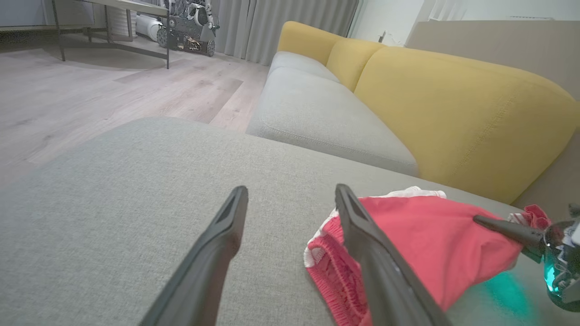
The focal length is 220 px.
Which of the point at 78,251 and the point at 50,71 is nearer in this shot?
the point at 78,251

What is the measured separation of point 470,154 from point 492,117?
10.9cm

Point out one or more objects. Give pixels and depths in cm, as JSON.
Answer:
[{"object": "garment", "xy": [431, 244], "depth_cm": 22.5}]

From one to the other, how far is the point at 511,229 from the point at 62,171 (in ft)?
1.690

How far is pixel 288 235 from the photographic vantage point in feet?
0.826

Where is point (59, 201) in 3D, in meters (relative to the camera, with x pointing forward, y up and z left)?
(0.220, -0.030, 0.241)

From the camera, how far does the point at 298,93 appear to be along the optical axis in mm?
891

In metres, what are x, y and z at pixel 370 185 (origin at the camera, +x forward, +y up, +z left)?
(0.395, -0.023, -0.144)

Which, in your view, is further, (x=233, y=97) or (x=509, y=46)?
(x=233, y=97)

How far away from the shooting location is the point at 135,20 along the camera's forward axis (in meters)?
2.649

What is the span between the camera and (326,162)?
44.0cm

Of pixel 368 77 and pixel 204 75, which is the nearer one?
pixel 368 77

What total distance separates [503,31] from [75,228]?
146.9cm

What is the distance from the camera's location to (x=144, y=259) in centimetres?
19.3

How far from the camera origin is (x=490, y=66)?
64.9 cm

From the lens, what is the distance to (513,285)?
10.85 inches

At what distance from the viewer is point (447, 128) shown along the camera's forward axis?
687 mm

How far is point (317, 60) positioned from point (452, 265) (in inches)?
106.26
